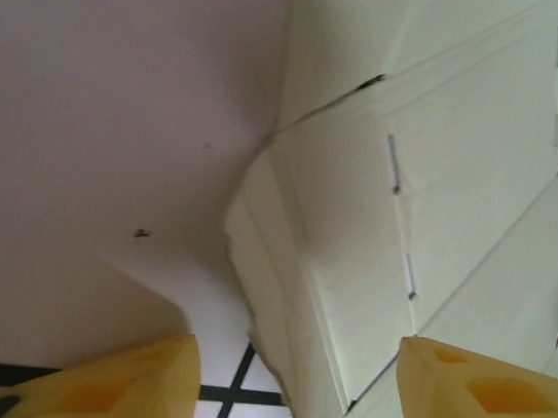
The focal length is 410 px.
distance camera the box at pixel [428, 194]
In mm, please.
148 mm
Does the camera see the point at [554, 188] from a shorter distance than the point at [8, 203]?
no
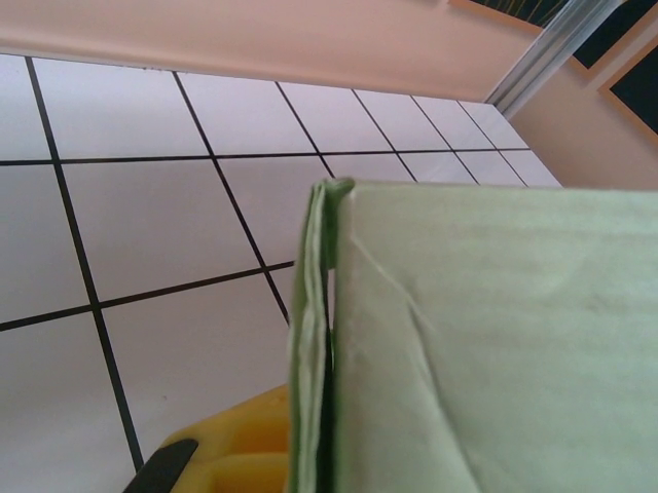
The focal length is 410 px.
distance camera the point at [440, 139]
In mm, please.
486 mm
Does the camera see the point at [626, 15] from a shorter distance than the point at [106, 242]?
no
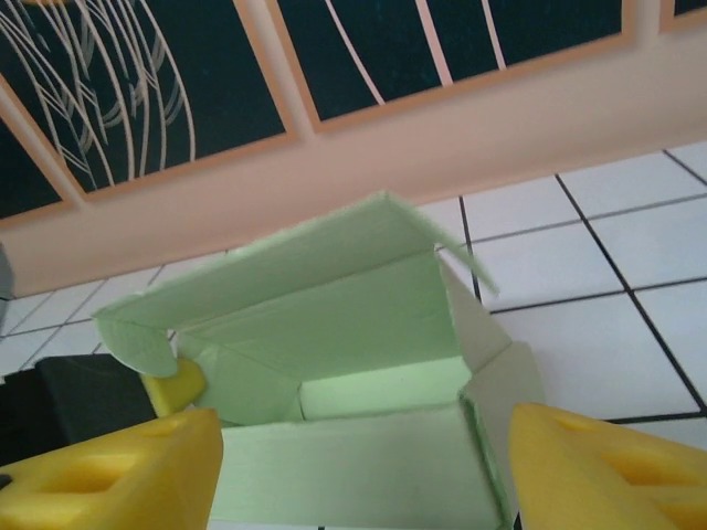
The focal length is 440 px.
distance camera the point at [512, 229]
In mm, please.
401 mm
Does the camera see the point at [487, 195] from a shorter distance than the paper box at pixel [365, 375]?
no
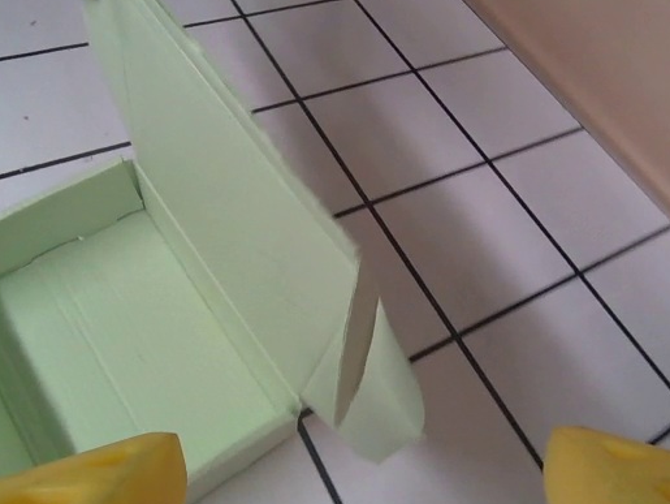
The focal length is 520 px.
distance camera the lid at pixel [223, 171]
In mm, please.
162 mm
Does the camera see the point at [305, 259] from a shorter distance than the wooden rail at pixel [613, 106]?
yes
